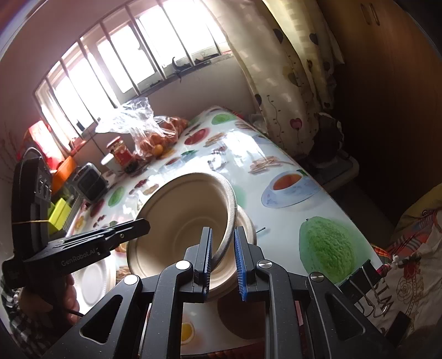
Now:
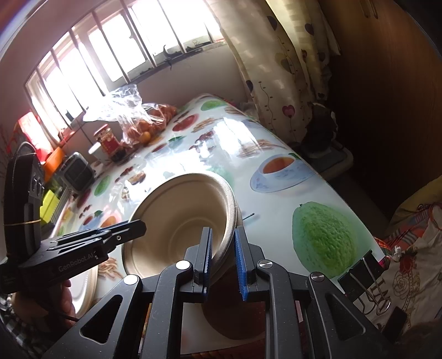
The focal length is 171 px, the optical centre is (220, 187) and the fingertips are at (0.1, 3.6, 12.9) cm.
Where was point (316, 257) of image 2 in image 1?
[319, 266]
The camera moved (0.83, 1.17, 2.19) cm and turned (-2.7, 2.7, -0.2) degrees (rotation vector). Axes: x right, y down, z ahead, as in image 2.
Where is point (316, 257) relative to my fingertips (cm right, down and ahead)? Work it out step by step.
Same point in image 1: (319, 266)
Lens distortion: too large to triangulate
Depth ~ 13.9 cm
Right of the camera ~ 9.5 cm
Down from the camera ~ 6.9 cm
Offset = (right, down, depth) - fingertips = (9.5, 6.9, 13.9) - (0.1, 3.6, 12.9) = (9.4, 3.3, 1.0) cm
Would closing now pinch that exact spot? no
